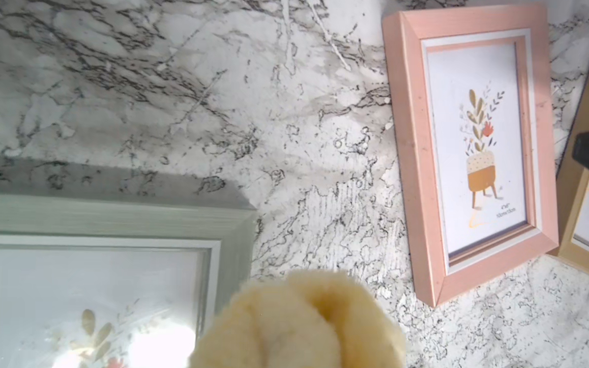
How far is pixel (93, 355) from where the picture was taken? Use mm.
185 millimeters
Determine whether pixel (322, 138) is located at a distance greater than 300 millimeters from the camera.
No
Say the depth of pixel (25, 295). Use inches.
6.9 inches
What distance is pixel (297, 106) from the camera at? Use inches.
8.3 inches
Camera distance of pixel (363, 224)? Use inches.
9.4 inches
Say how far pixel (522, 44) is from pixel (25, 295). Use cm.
35.1 centimeters
